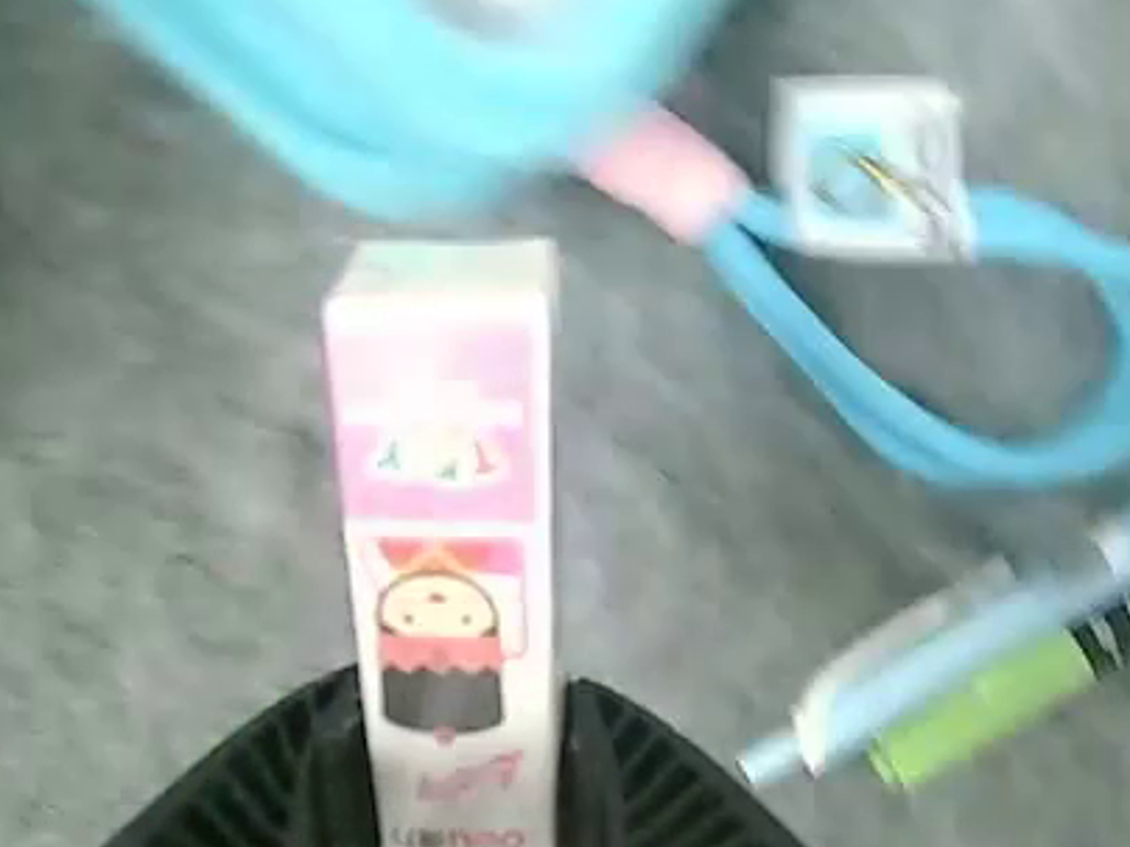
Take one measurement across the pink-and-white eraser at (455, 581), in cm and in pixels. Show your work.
Actual size ≈ 1.8 cm
Edge pixels: (349, 582), (551, 581)
Size in pixels = √((551 − 349)² + (582 − 581)²) = 202 px
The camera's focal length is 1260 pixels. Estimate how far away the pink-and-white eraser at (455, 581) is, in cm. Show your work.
Depth = focal length × actual size ÷ size in pixels = 1260 × 1.8 ÷ 202 = 11.2 cm
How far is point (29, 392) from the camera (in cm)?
20.7
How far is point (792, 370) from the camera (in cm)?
21.5
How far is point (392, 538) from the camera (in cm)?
11.2
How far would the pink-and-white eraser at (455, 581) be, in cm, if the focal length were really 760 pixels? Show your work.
Depth = focal length × actual size ÷ size in pixels = 760 × 1.8 ÷ 202 = 6.8 cm
